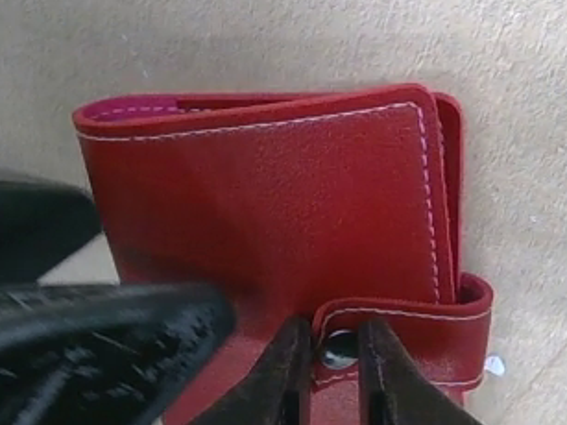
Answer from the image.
closer to camera: point (6, 63) or point (95, 418)?
[A] point (6, 63)
[B] point (95, 418)
[B]
Tell me the distance between the camera and point (156, 209).
[A] 39 mm
[B] 75 mm
[C] 144 mm
[D] 279 mm
[C]
What's the distance between point (372, 6) and point (95, 418)?
[A] 40 mm
[B] 88 mm
[B]
Camera distance of point (298, 291)?
[A] 246 mm
[B] 146 mm
[B]
Please give distance of point (386, 202) from point (255, 270).
30 mm
In this picture, how far from the camera is point (372, 6)?
[A] 88 mm
[B] 136 mm
[B]
how far away is point (156, 209) from point (6, 63)
[A] 49 mm
[B] 78 mm
[A]
